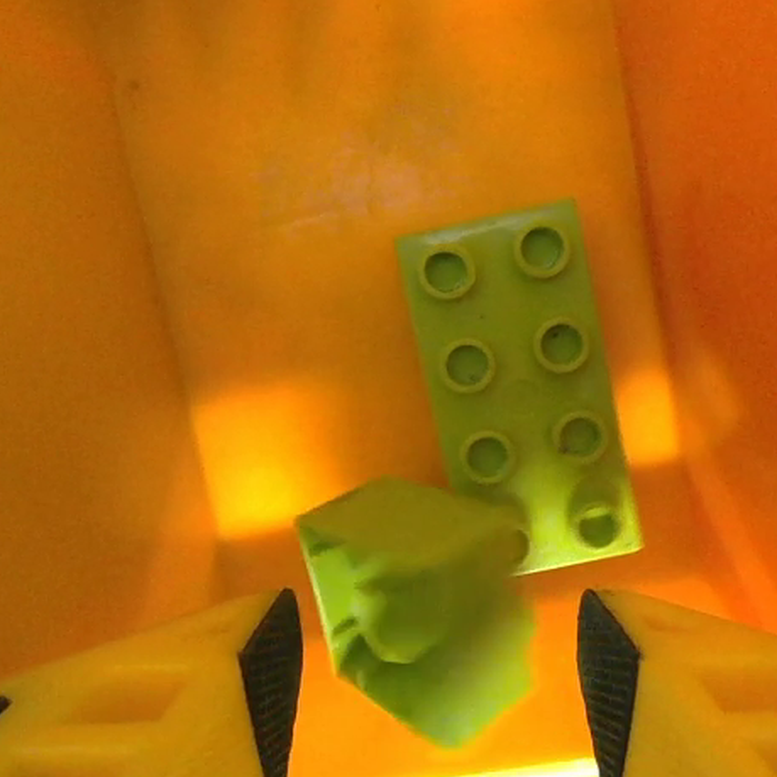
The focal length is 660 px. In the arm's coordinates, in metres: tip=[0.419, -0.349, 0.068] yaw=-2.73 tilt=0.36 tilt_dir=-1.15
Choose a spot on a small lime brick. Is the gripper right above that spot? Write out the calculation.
Small lime brick: pixel (415, 608)
Spot straight below the gripper: (439, 618)
Error right in the picture ≈ -0.004 m
Error up in the picture ≈ 0.002 m
Picture right, in the arm's axes = (cos(yaw), sin(yaw)) = (cos(-2.73), sin(-2.73)) = (-0.916, -0.400)
Picture up, in the arm's axes = (-sin(yaw), cos(yaw)) = (0.400, -0.916)
Move = error right × picture right + error up × picture up = -0.004 × (-0.916, -0.400) + 0.002 × (0.400, -0.916) = (0.004, 0.000) m
New position = tip + move = (0.419, -0.349) + (0.004, 0.000) = (0.423, -0.349) m
Distance to move = √(0.004² + 0.000²) = 0.004 m
Lined up (within 0.02 m)? 0.004 < 0.02, so yes
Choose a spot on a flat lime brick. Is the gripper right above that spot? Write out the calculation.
Flat lime brick: pixel (517, 371)
Spot straight below the gripper: (439, 618)
Error right in the picture ≈ 0.013 m
Error up in the picture ≈ 0.033 m
Picture right, in the arm's axes = (cos(yaw), sin(yaw)) = (cos(-2.73), sin(-2.73)) = (-0.916, -0.400)
Picture up, in the arm's axes = (-sin(yaw), cos(yaw)) = (0.400, -0.916)
Move = error right × picture right + error up × picture up = 0.013 × (-0.916, -0.400) + 0.033 × (0.400, -0.916) = (0.001, -0.035) m
New position = tip + move = (0.419, -0.349) + (0.001, -0.035) = (0.420, -0.384) m
Distance to move = √(0.001² + (-0.035)²) = 0.035 m
Lined up (within 0.02 m)? 0.035 ≥ 0.02, so no
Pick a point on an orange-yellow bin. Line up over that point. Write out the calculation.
Orange-yellow bin: pixel (34, 310)
Spot straight below the gripper: (439, 618)
Error right in the picture ≈ -0.058 m
Error up in the picture ≈ 0.046 m
Picture right, in the arm's axes = (cos(yaw), sin(yaw)) = (cos(-2.73), sin(-2.73)) = (-0.916, -0.400)
Picture up, in the arm's axes = (-sin(yaw), cos(yaw)) = (0.400, -0.916)
Move = error right × picture right + error up × picture up = -0.058 × (-0.916, -0.400) + 0.046 × (0.400, -0.916) = (0.072, -0.019) m
New position = tip + move = (0.419, -0.349) + (0.072, -0.019) = (0.491, -0.368) m
Distance to move = √(0.072² + (-0.019)²) = 0.074 m
Lined up to begin with (within 0.02 m)? 0.074 ≥ 0.02, so no
